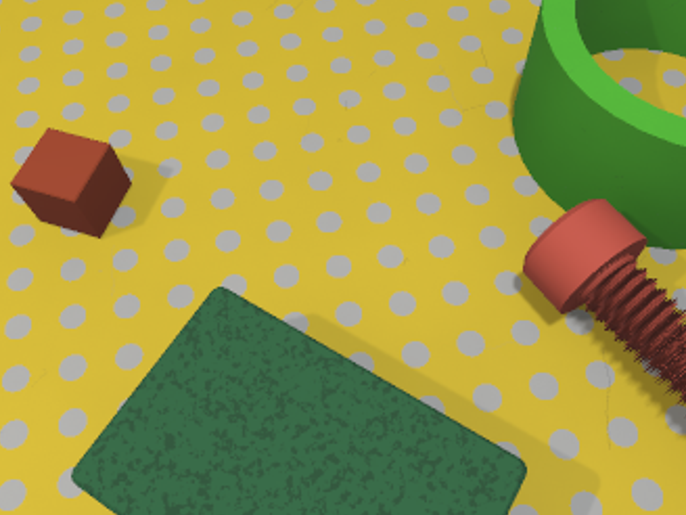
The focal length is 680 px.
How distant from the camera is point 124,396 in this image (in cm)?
19.7

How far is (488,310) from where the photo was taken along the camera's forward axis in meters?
0.205

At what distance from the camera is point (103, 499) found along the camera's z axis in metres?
0.153

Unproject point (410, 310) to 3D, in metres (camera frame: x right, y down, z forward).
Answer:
(0.020, 0.016, 0.206)

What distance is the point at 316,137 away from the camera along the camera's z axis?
23.8 centimetres

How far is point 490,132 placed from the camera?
0.236 m

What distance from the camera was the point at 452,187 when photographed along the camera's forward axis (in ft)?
0.742

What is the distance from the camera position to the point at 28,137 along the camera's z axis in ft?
0.799

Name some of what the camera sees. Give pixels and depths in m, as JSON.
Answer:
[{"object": "cube", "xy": [72, 183], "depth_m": 0.205}, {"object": "sponge", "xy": [302, 478], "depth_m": 0.153}]

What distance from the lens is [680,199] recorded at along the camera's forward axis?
0.189 meters
